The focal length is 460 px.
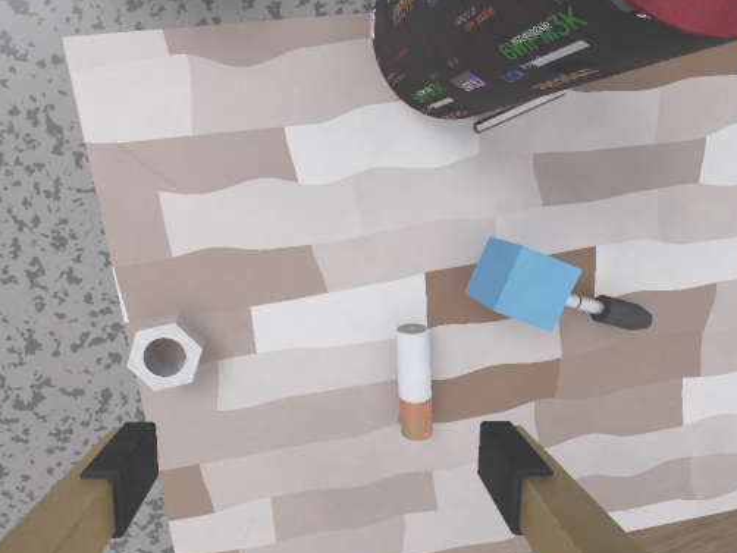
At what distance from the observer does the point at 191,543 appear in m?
0.208

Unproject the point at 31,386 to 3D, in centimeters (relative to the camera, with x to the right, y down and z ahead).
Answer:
(-14.0, 4.6, 17.8)

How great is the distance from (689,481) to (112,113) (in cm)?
33.0

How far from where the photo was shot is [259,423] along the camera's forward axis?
0.663 feet

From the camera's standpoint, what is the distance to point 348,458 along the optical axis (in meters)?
0.215

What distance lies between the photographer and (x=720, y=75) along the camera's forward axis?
0.695 feet

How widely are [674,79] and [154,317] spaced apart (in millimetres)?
244

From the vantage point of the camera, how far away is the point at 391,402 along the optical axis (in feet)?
0.700

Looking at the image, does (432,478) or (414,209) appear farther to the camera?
(432,478)

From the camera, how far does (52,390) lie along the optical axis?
0.180 meters

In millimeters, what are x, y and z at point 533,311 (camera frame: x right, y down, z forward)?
(64, 14, 187)

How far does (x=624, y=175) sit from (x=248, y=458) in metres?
0.211

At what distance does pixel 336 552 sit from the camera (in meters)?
0.225

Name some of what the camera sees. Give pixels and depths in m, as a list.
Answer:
- battery [414, 380]: 0.198 m
- plug [612, 311]: 0.212 m
- block [521, 283]: 0.183 m
- nut [162, 368]: 0.180 m
- can [571, 2]: 0.081 m

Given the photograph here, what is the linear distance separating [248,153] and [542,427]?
0.622 feet

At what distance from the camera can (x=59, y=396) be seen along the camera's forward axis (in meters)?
0.181
